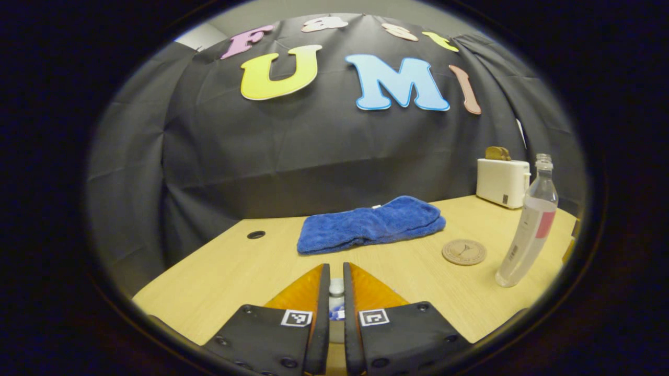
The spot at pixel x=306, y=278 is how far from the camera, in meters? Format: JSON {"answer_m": 0.107}
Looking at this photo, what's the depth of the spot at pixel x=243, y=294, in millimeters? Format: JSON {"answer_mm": 197}
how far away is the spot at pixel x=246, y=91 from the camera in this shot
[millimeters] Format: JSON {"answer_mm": 460}
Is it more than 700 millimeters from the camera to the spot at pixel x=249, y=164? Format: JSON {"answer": false}
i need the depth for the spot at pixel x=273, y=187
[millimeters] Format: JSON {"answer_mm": 565}
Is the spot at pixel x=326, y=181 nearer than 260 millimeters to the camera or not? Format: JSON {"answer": false}
